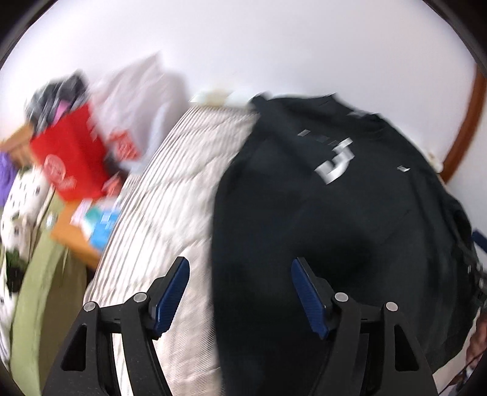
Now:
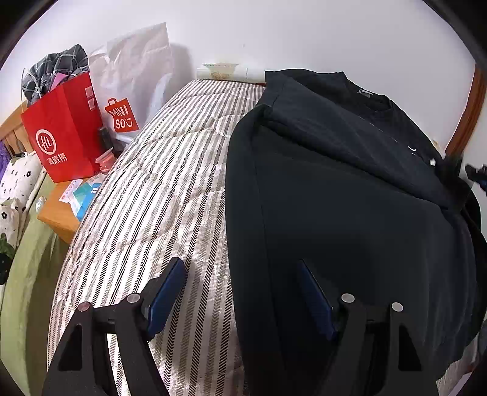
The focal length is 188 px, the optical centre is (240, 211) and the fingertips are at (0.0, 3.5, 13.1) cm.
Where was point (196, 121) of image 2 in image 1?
[190, 164]
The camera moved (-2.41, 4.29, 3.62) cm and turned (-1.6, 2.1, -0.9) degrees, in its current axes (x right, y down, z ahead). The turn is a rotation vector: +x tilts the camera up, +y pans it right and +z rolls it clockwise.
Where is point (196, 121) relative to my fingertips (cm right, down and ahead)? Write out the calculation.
In image 1: (190, 164)
Lens distortion: too large to triangulate
Estimated depth ~ 23.0 cm
Right of the camera ~ -6.0 cm
Down from the camera ~ -12.3 cm
Offset = (right, down, depth) - fingertips = (-6.0, -12.3, 23.0) - (0.0, 3.5, 13.1) = (-6.0, -15.8, 9.9) cm
Between the fingers? no
